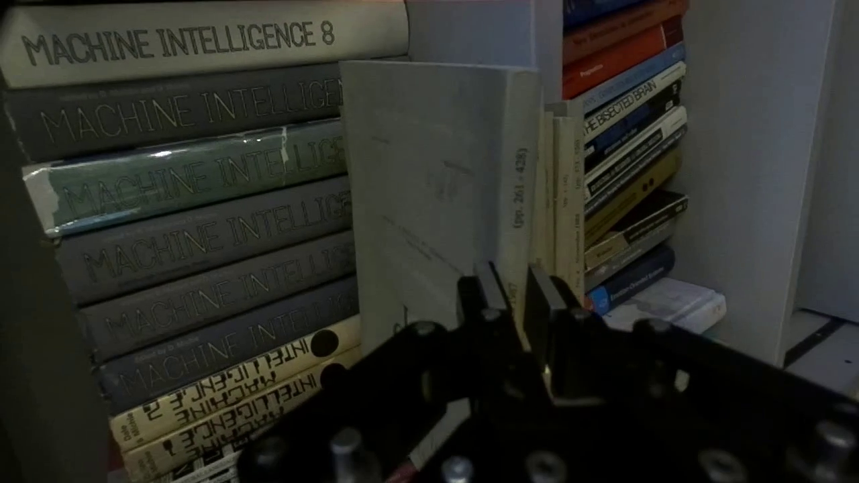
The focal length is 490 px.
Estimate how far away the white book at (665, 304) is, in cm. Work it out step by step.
Physical size ~ 12.5 cm
Endpoints: (624, 302), (726, 308)
Size in the image = sqrt((726 - 624)**2 + (308 - 302)**2) = 102 px
Distance from the camera = focal length * physical size / size in the image = 490 * 12.5 / 102 = 60.0 cm
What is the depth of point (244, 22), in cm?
31.3
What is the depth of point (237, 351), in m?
0.357
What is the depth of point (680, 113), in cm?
59.3
